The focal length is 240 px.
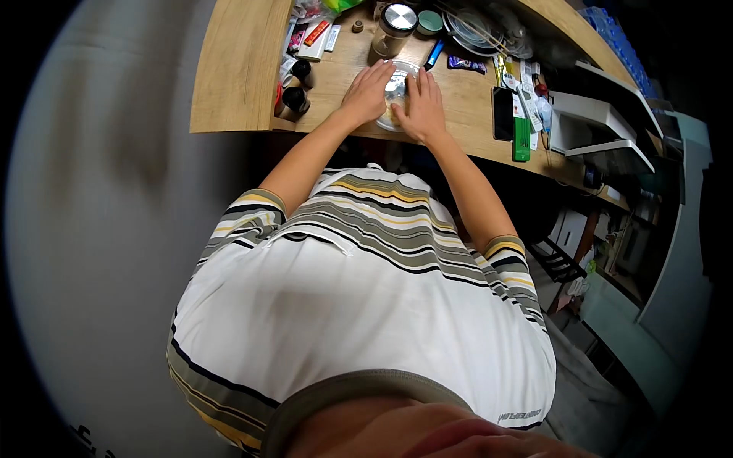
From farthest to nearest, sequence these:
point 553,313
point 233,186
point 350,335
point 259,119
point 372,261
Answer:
point 553,313 > point 233,186 > point 259,119 > point 372,261 > point 350,335

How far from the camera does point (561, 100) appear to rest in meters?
0.473

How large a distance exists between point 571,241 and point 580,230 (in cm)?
11.4

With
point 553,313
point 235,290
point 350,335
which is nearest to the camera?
point 350,335

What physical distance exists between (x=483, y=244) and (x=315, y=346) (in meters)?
0.333

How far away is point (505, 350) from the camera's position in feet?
0.536

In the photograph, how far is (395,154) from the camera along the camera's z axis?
1.230m

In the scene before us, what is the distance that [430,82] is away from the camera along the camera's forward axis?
16.96 inches

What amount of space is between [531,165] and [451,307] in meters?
0.702

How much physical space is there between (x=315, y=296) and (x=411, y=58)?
0.596m

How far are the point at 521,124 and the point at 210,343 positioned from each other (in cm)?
83.5

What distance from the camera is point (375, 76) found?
1.309 ft

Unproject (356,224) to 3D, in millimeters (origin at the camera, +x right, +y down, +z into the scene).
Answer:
(-6, 1, 262)

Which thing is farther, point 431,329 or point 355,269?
point 355,269

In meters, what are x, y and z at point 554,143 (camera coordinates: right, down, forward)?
(0.637, -0.265, 0.545)

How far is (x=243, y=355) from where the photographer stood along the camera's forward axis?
14.1 centimetres

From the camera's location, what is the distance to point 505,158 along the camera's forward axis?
0.598m

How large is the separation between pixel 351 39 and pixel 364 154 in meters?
0.698

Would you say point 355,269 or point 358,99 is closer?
point 355,269

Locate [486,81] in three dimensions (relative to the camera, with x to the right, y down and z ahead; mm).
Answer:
(357, -407, 510)

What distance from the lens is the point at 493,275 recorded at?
279 millimetres

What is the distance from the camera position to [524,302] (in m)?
0.236
